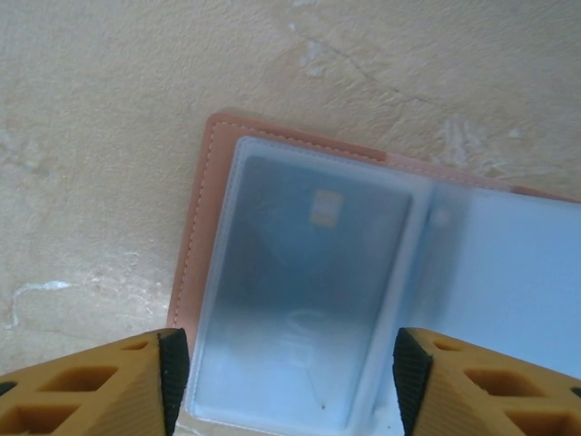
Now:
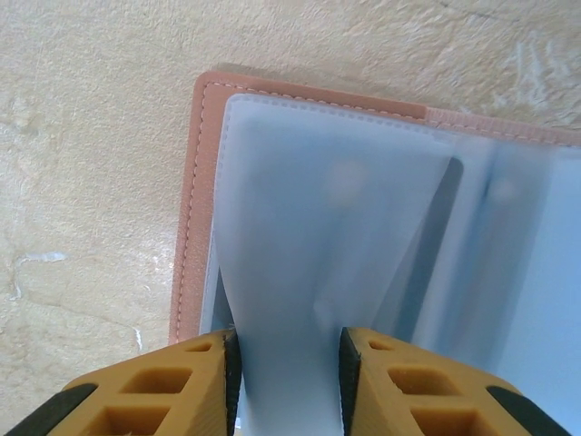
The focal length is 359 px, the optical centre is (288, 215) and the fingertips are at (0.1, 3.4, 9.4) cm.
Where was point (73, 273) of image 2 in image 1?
[76, 300]
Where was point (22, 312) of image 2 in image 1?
[17, 339]
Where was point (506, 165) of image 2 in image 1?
[441, 199]
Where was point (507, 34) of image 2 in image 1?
[439, 114]
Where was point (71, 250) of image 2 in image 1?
[75, 279]
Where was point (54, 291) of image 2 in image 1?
[54, 317]
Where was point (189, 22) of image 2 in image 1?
[197, 88]
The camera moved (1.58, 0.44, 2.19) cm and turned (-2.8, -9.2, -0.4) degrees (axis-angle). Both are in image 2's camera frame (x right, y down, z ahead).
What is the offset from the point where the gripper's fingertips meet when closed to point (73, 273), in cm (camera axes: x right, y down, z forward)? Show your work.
Same point in image 1: (76, 300)
Lens distortion: small
With the camera's turn undone = (76, 300) rotated by (2.8, 9.2, 0.4) degrees = (149, 275)
Disparity in x = 149 - 73 = 76 px
Pixels from centre = 149 - 288 = -139 px
Depth = (focal length * move right - pixels from centre * move ahead) / disparity = (359 * 1.58 - (-139) * 2.19) / 76 = (567.22 - (-304.41)) / 76 = 871.63 / 76 = 11.5 cm
Right of the camera = (x - centre x) * depth / focal length = (73 - 288) * 11.5 / 359 = -6.9 cm
Down from the camera = (y - centre y) * depth / focal length = (273 - 215) * 11.5 / 359 = 1.9 cm
From the fingertips = (right, down, depth) - fingertips = (-6.9, 1.9, 11.5) - (0.1, 3.4, 9.4) = (-7.0, -1.5, 2.1) cm
Between the fingers? no
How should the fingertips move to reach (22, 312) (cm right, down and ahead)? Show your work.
Same point in image 1: (17, 339)
Lens distortion: small
With the camera's turn undone = (17, 339) rotated by (2.8, 9.2, 0.4) degrees = (101, 307)
Disparity in x = 101 - 22 = 79 px
Pixels from centre = 101 - 288 = -187 px
Depth = (focal length * move right - pixels from centre * move ahead) / disparity = (359 * 1.58 - (-187) * 2.19) / 79 = (567.22 - (-409.53)) / 79 = 976.75 / 79 = 12.4 cm
Right of the camera = (x - centre x) * depth / focal length = (22 - 288) * 12.4 / 359 = -9.2 cm
Down from the camera = (y - centre y) * depth / focal length = (312 - 215) * 12.4 / 359 = 3.4 cm
From the fingertips = (right, down, depth) - fingertips = (-9.2, 3.4, 12.4) - (0.1, 3.4, 9.4) = (-9.3, 0.0, 3.0) cm
Between the fingers? no
